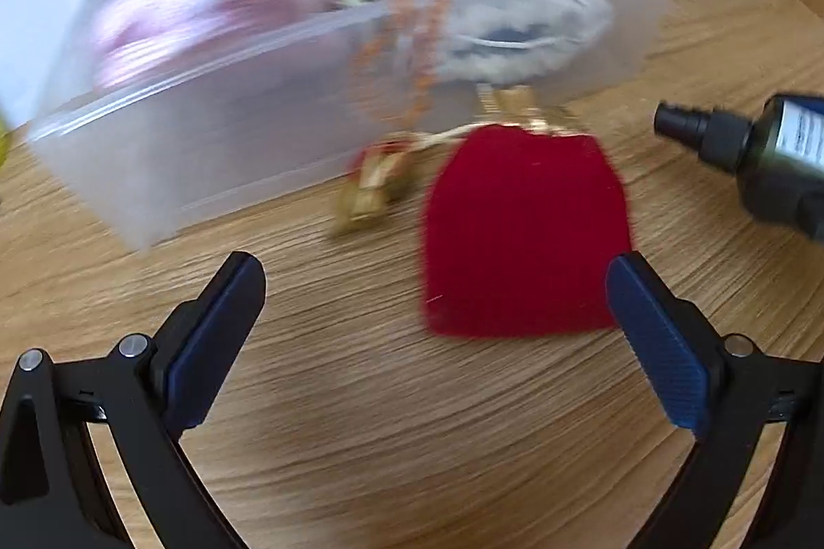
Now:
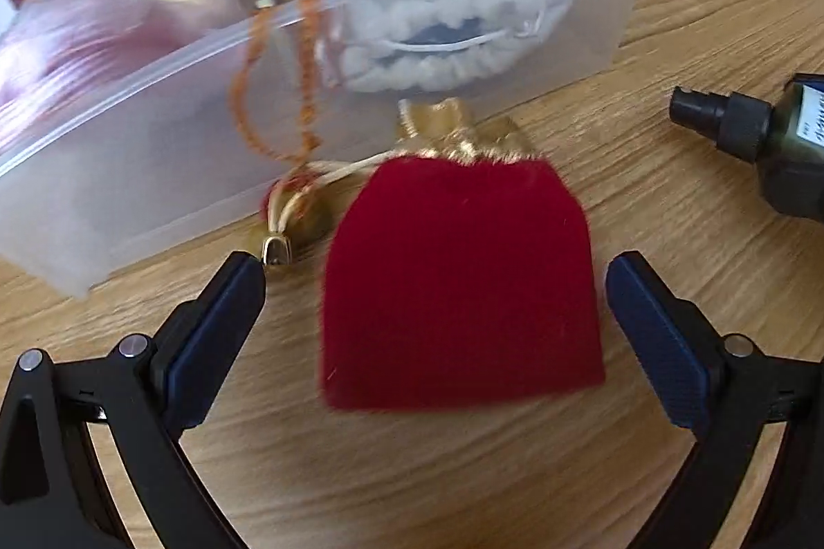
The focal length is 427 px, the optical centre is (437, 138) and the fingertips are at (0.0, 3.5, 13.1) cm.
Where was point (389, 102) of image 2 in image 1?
[462, 89]
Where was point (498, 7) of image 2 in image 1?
[561, 16]
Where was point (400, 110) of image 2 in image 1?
[478, 91]
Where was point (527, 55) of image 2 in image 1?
[577, 59]
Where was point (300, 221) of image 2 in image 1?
[393, 180]
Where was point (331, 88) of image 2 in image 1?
[411, 75]
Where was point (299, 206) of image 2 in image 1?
[396, 165]
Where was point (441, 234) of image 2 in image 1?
[523, 187]
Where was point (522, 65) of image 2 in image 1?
[571, 67]
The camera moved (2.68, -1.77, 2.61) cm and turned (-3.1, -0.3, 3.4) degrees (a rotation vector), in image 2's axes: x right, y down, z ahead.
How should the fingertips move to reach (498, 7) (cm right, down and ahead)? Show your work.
Match in image 1: (561, 16)
Lens distortion: too large to triangulate
Estimated depth ≈ 11.9 cm
Right of the camera ≈ 1.8 cm
Down from the camera ≈ -3.8 cm
Offset = (right, down, depth) − fingertips = (1.8, -3.8, 11.9) − (0.0, 3.5, 13.1) = (1.8, -7.3, -1.2) cm
Would closing now pinch that exact spot? no
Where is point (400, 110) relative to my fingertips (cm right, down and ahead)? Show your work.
Match in image 1: (478, 91)
Lens distortion: small
With the camera's turn undone = (478, 91) rotated by (3.1, 0.3, -3.4) degrees = (477, 65)
Shift in x = 477 − 400 = 77 px
Pixels from centre = 477 − 437 = 40 px
Depth = (focal length × move right − pixels from centre × move ahead) ÷ shift = (427 × 2.68 − 40 × 2.61) ÷ 77 = (1144.36 − 104.4) ÷ 77 = 1039.96 ÷ 77 = 13.5 cm
Right of the camera = (x − centre x) × depth ÷ focal length = (400 − 437) × 13.5 ÷ 427 = -1.2 cm
Down from the camera = (y − centre y) × depth ÷ focal length = (110 − 138) × 13.5 ÷ 427 = -0.9 cm
Offset = (right, down, depth) − fingertips = (-1.2, -0.9, 13.5) − (0.0, 3.5, 13.1) = (-1.2, -4.4, 0.4) cm
Would closing now pinch that exact spot? no
